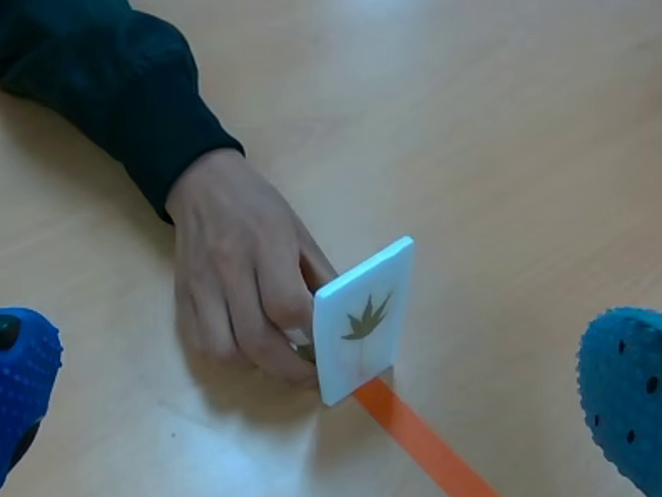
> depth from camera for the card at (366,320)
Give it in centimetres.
About 32 centimeters.
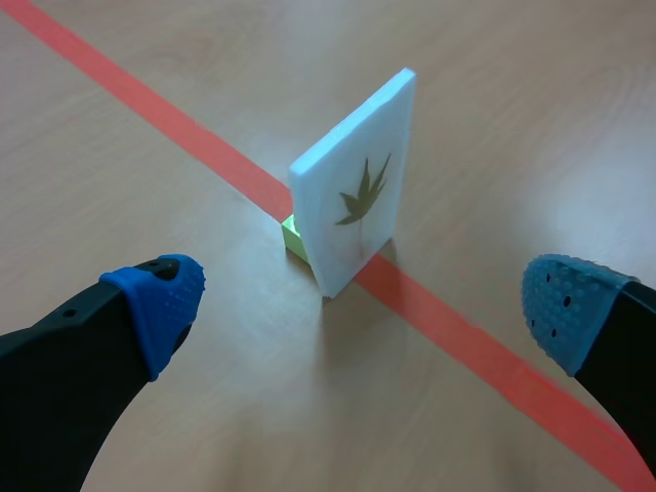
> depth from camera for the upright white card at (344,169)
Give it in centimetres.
About 13 centimeters.
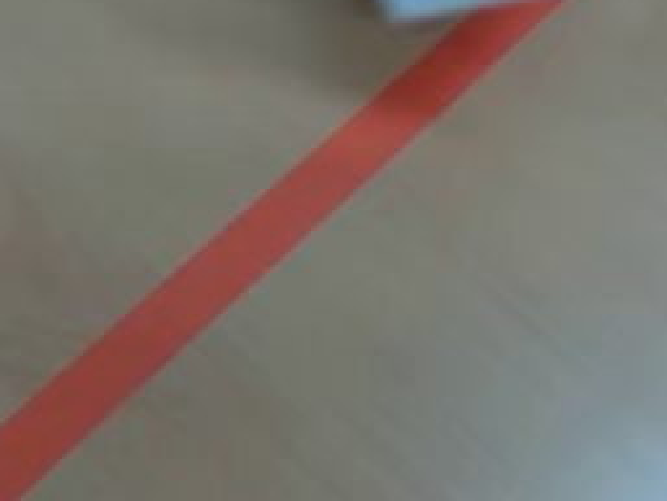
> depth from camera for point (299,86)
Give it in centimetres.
About 35 centimeters.
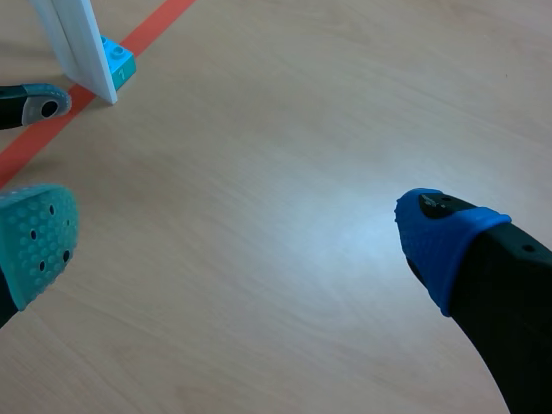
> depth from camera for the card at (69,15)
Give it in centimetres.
About 23 centimeters.
